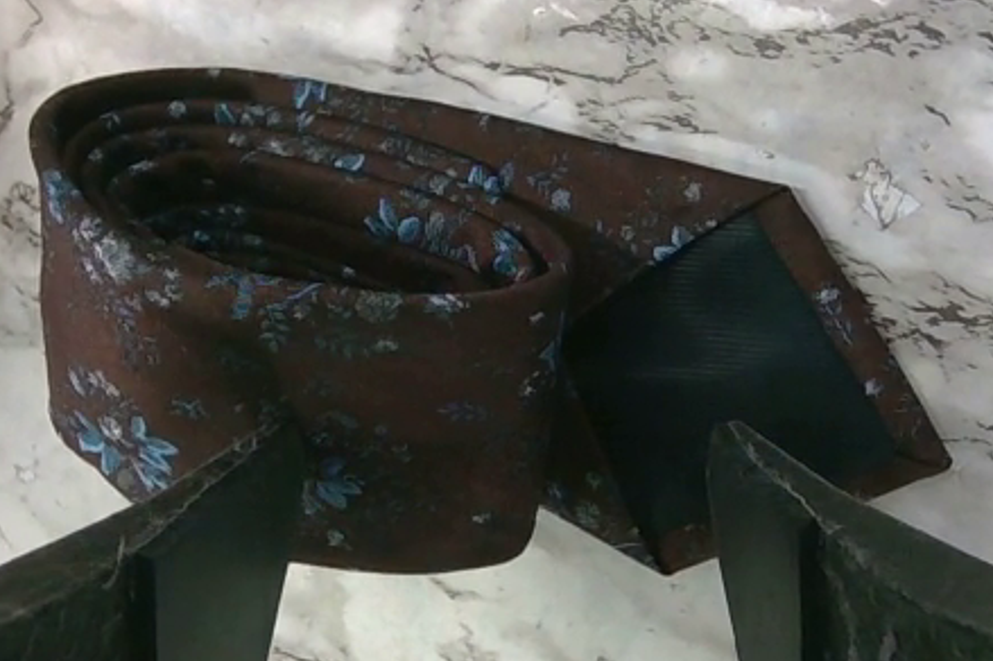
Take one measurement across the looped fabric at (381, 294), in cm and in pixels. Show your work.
Real size ~ 9.0 cm
Endpoints: (329, 565), (418, 103)
Apparent size = sqrt((418 - 329)**2 + (565 - 103)**2) = 470 px
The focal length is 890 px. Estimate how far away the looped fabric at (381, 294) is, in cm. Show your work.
Distance = focal length * real size / apparent size = 890 * 9.0 / 470 = 17.0 cm
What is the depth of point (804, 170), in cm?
15.5
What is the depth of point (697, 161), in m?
0.162
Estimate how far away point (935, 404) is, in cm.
15.5
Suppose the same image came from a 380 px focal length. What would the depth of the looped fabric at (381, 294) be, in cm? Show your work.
Distance = focal length * real size / apparent size = 380 * 9.0 / 470 = 7.3 cm
